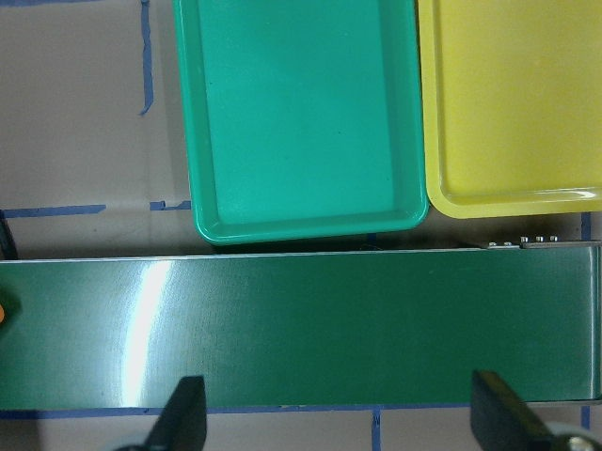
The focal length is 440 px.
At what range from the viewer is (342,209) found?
48.6 centimetres

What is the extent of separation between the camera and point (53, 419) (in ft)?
1.676

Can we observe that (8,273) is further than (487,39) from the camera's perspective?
No

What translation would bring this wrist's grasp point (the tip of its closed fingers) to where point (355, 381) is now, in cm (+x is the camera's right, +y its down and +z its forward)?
(3.9, 9.4, 26.5)

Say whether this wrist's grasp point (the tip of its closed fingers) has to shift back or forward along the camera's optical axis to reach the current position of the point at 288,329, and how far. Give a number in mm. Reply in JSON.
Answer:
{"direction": "forward", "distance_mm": 265}

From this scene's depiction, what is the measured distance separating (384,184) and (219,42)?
0.239 m

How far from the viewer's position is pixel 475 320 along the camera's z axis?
1.378ft

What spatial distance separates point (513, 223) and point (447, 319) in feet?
0.485

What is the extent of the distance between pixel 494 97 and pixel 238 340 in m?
0.373

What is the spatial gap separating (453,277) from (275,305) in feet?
0.570

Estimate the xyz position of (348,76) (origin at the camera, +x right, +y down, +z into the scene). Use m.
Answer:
(0.050, -0.163, 0.478)

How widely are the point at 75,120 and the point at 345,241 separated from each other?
0.334m

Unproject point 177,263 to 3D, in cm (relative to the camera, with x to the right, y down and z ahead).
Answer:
(-12.2, 3.7, 42.6)

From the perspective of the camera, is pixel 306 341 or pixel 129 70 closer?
pixel 306 341

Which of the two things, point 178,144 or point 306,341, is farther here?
point 178,144

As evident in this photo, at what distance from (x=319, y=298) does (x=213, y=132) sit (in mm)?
218

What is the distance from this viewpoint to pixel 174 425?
115mm

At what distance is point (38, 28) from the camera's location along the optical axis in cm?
48.8

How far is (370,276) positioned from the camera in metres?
0.420

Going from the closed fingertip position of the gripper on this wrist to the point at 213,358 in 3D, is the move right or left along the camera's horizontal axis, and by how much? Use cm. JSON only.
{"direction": "left", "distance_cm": 10.0}

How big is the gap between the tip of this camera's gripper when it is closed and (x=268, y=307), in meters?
0.270

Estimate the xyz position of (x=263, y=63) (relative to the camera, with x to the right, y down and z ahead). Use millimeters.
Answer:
(-43, -178, 480)

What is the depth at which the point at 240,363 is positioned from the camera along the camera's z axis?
0.429 metres

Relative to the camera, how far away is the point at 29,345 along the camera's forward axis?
434 mm

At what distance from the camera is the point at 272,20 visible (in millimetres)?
477
